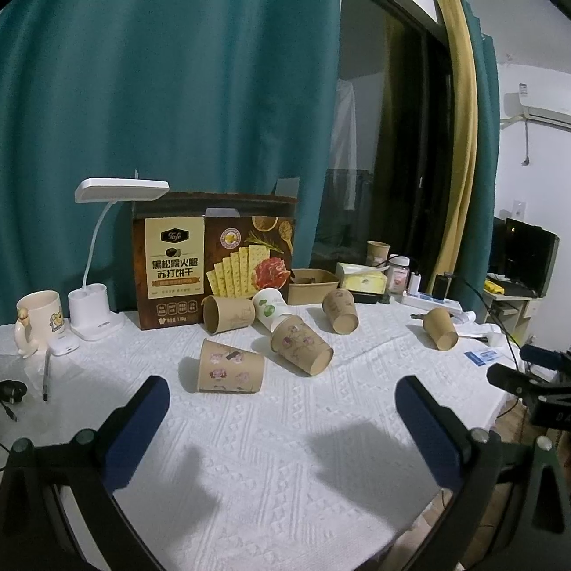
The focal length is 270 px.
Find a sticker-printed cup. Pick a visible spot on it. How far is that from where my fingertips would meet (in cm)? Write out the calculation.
Where the fingertips would meet: pixel (280, 370), depth ≈ 13.1 cm
Sticker-printed cup: pixel (231, 369), depth ≈ 33.2 cm
Forward = object depth − fingertip depth = 33.2 − 13.1 = 20.1 cm
Right of the fingertips ≈ -6.2 cm
Down from the fingertips ≈ 5.3 cm
Straight-line distance = √(forward² + right² + down²) = √(20.1² + (-6.2)² + 5.3²) = 21.7 cm
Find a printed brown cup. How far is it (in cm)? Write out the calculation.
Pixel: (295, 340)
Edges: (278, 325), (323, 369)
Apparent span = √((323 − 278)² + (369 − 325)²) = 63 px
Physical span ≈ 10.0 cm
Depth = focal length × physical span ÷ apparent span = 270 × 10.0 ÷ 63 = 42.9 cm
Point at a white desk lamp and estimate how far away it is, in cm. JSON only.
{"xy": [92, 319], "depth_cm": 43.2}
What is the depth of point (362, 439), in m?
0.295
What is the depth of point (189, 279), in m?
0.490
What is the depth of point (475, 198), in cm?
91.7
